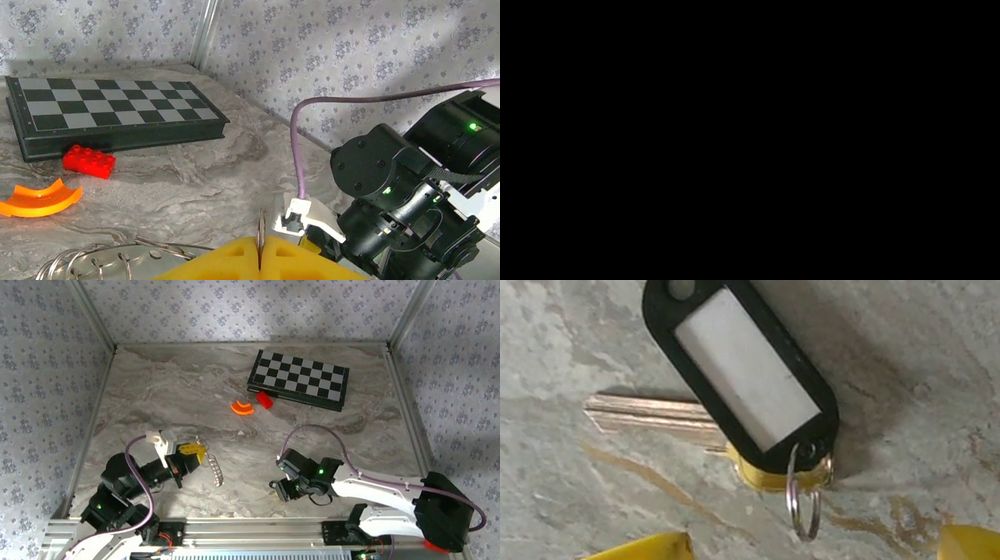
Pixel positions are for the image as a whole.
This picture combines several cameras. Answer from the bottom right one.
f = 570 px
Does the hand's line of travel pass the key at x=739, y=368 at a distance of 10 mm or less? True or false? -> False.
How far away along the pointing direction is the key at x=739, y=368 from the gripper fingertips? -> Approx. 2.9 cm.
